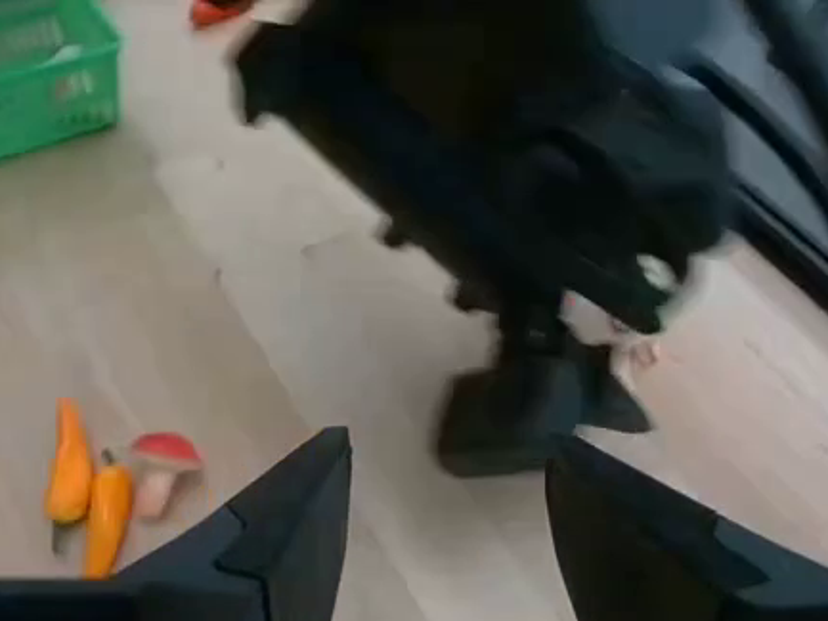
> What's the distance from the claw tips to the small mushroom located at [165, 451]? Roughly is fine.
182 millimeters
